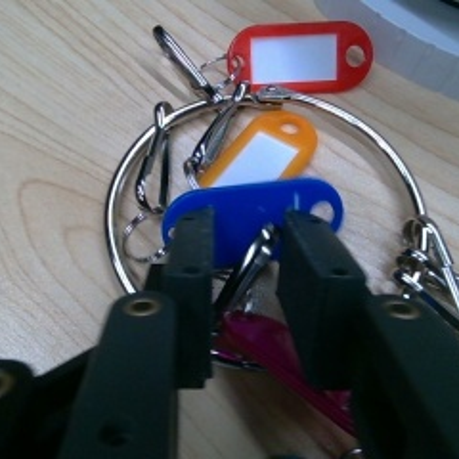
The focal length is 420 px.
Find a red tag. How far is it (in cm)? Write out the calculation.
Location: (305, 56)
Endpoints: (228, 56), (371, 56)
Size in the image = 371 − 228 = 143 px
Actual size ≈ 4.7 cm
Depth = focal length × actual size ÷ size in the image = 420 × 4.7 ÷ 143 = 13.8 cm
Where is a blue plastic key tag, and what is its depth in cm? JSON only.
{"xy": [249, 205], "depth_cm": 9.5}
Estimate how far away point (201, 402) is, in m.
0.100
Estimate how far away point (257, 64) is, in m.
0.134
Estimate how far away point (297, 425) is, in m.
0.098
